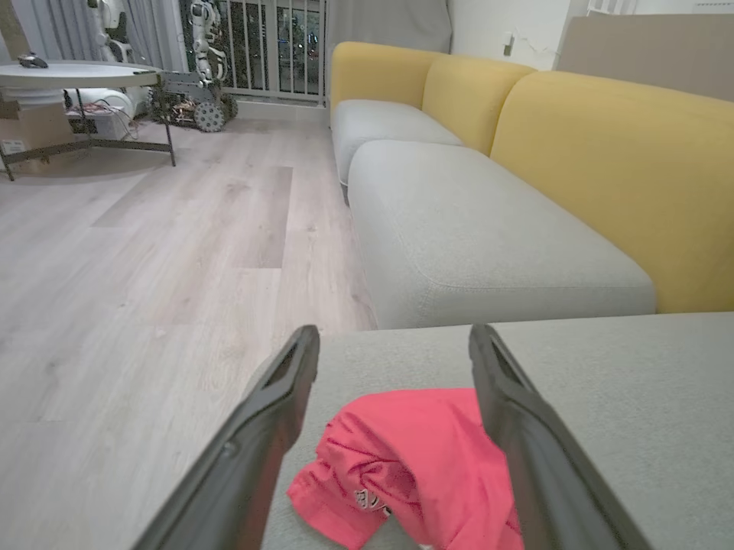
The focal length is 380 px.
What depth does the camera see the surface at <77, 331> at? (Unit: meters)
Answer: About 1.00m.
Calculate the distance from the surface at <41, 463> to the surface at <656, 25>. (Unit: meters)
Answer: About 1.94m.
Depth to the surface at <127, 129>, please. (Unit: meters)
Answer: About 2.60m.
